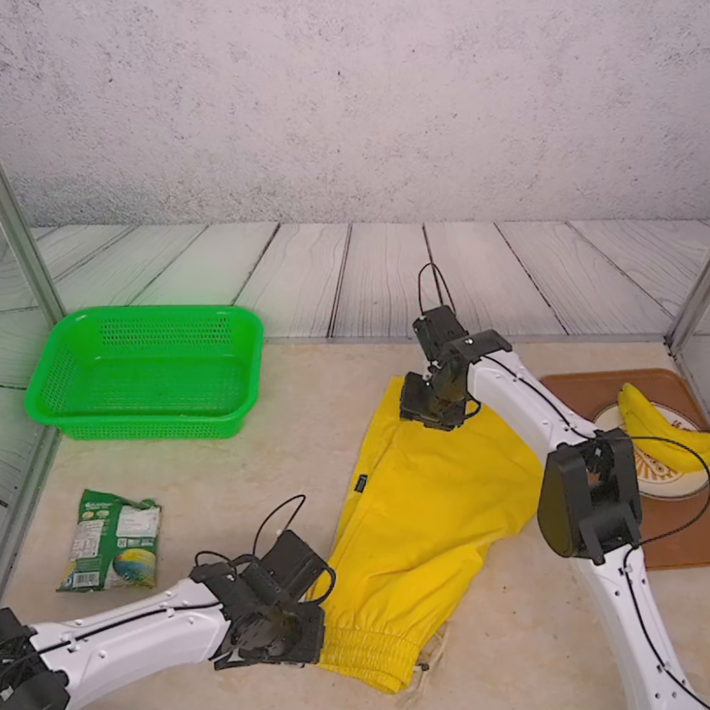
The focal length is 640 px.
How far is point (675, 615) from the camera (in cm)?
89.9
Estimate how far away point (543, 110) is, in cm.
93.5
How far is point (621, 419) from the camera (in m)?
1.073
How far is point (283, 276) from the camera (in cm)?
115.8
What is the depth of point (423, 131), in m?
0.964
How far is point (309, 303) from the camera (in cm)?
120.2
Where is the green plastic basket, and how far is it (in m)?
(99, 372), 1.180 m
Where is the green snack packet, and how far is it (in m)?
(116, 542), 0.937 m
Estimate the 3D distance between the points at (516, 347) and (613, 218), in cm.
28.1
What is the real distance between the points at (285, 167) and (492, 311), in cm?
47.9
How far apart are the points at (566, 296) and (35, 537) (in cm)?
99.9
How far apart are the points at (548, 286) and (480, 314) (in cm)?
13.2
